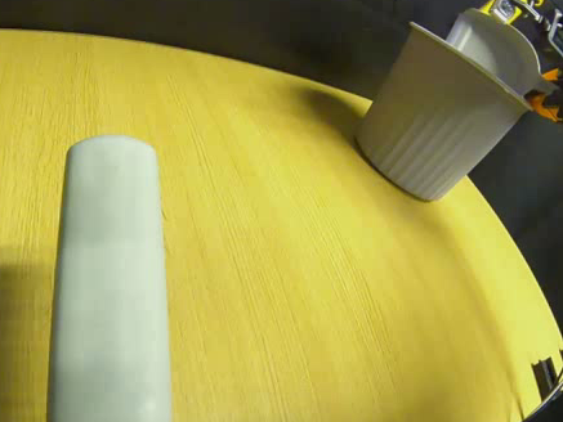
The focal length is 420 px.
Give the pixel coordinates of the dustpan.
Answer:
(497, 46)

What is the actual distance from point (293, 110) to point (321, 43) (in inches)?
7.22

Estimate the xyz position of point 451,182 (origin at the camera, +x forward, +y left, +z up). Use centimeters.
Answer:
(61.4, -27.5, 5.8)

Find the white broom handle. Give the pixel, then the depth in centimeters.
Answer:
(111, 310), 10.5 centimeters

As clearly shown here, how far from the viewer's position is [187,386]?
0.811 feet

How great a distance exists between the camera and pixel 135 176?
0.457 feet

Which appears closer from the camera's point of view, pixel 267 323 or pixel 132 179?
pixel 132 179

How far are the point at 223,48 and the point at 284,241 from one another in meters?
0.459

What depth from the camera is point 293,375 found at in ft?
0.979

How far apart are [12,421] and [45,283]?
115 mm

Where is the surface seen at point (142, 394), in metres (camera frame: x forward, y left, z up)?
(0.094, 0.034, -0.055)

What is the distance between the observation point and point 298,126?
2.041ft

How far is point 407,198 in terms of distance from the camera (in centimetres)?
62.7

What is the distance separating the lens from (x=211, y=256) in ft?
1.136

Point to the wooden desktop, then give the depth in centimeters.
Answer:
(311, 310), 35.7 centimeters

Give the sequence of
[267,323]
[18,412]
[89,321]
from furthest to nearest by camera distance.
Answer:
[267,323], [18,412], [89,321]

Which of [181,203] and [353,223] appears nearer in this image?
[181,203]

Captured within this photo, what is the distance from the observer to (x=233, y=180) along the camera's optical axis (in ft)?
1.450

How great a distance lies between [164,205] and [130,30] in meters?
0.427

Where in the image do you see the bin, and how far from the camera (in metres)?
(433, 124), 0.552 metres

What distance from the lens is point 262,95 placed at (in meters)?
0.653
